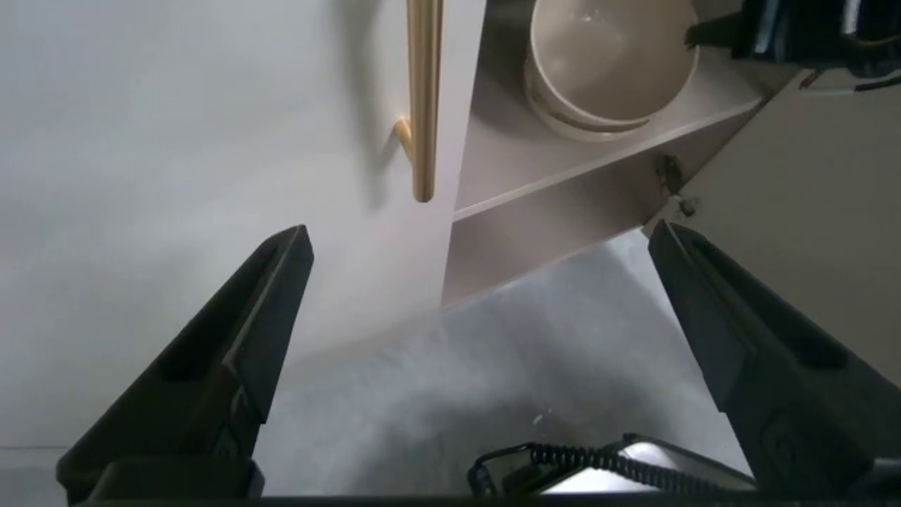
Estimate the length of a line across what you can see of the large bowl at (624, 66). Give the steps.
Physical span ≈ 14.6 cm
Endpoints: (527, 66), (694, 66)
Span in the image = 694 - 527 = 167 px
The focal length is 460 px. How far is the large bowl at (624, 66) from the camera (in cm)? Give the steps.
Depth = focal length · physical span / span in the image = 460 · 14.6 / 167 = 40.2 cm
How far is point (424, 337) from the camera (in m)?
0.764
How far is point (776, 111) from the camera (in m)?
0.490
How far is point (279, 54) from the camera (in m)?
0.158
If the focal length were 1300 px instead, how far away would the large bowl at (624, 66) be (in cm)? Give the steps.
Depth = focal length · physical span / span in the image = 1300 · 14.6 / 167 = 113.7 cm
